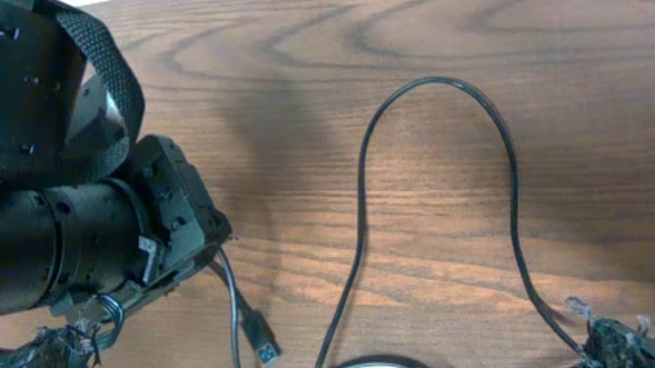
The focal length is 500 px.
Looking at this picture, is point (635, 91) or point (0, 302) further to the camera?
point (635, 91)

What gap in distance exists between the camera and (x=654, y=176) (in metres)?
0.35

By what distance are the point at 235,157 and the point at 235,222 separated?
62mm

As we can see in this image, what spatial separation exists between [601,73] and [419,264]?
0.675ft

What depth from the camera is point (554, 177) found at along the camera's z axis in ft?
1.20

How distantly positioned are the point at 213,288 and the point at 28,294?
0.728ft

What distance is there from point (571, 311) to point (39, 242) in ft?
1.02

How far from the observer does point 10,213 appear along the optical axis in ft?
0.60

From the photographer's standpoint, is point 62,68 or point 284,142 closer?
point 62,68

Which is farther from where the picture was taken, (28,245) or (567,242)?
(567,242)

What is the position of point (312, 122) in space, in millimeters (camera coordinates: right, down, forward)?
(-14, -54, 444)

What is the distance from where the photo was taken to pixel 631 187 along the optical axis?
1.146ft

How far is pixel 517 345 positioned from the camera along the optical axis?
32.9cm

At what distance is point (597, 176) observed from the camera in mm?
359

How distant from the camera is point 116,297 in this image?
24.4cm

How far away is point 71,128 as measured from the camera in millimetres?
213

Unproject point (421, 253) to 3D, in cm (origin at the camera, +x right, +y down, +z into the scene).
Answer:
(7.0, 5.2, 37.1)

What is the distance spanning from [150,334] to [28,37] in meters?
0.30

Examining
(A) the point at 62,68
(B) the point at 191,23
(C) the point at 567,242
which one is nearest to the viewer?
(A) the point at 62,68

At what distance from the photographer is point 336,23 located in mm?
481

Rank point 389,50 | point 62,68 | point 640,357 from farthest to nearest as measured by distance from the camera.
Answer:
point 389,50 > point 62,68 > point 640,357

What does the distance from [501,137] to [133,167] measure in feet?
0.89

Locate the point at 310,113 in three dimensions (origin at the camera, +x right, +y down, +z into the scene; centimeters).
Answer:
(-1.5, -6.3, 44.8)
